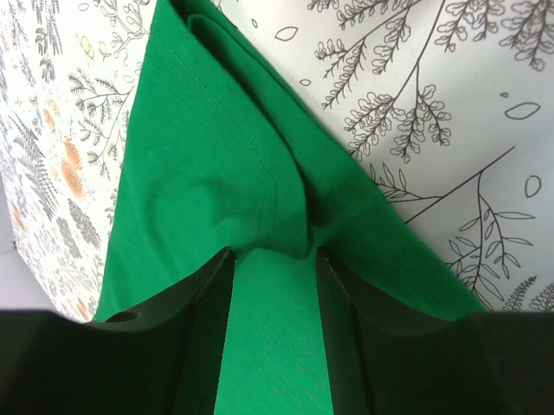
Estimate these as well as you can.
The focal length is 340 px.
**fingertips to the green cloth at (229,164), forward component along the gripper's axis only (inches)?**
About 1.3 inches.

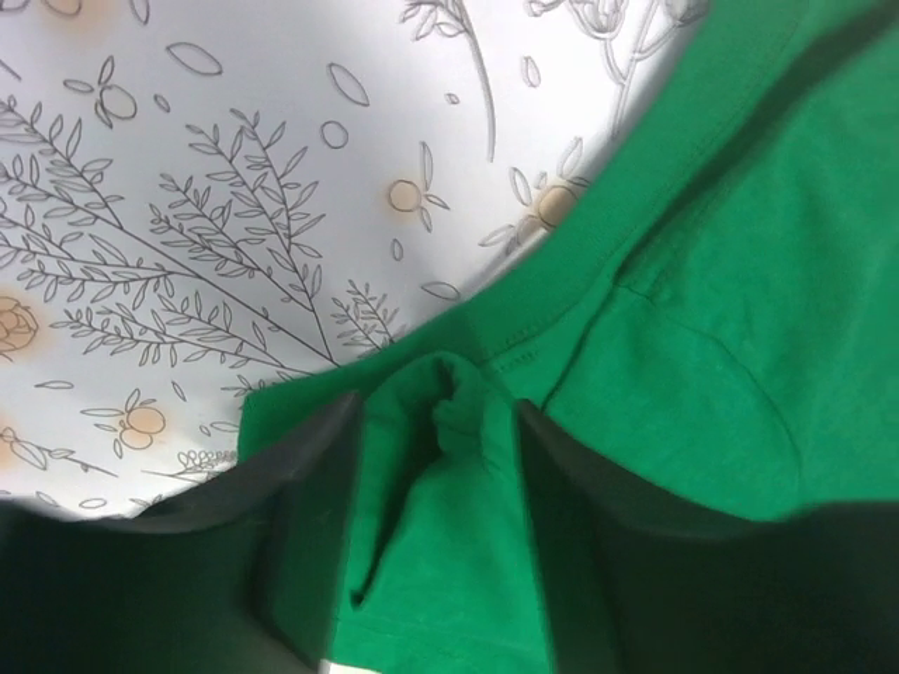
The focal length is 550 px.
**fingertips to the green cloth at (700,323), forward component along the gripper's axis only (inches)?**
About 1.2 inches.

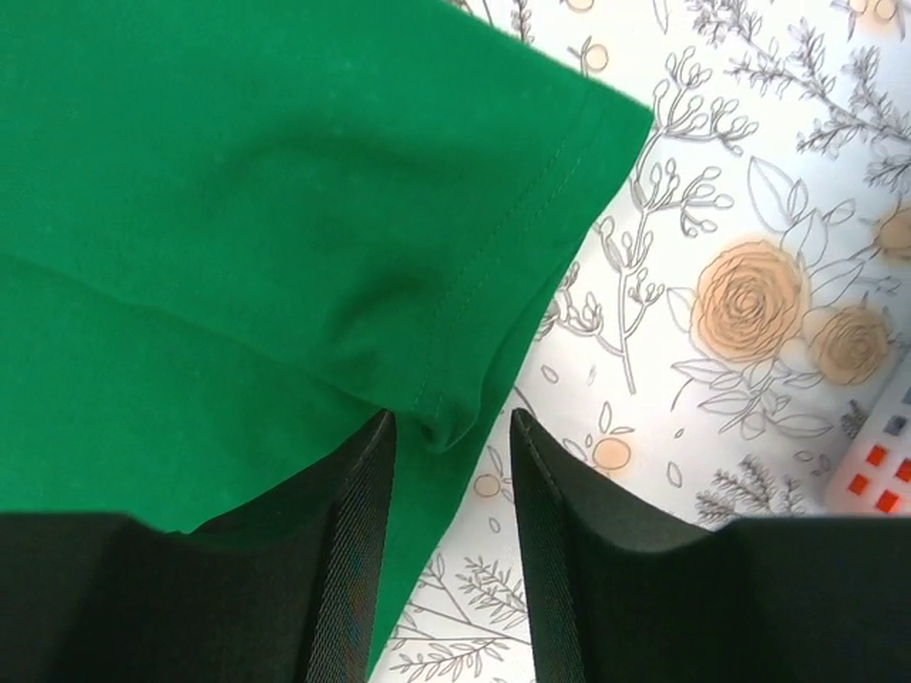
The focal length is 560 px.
**fingertips to the green cloth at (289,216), forward component along the gripper's axis only (inches)?**
About 1.7 inches.

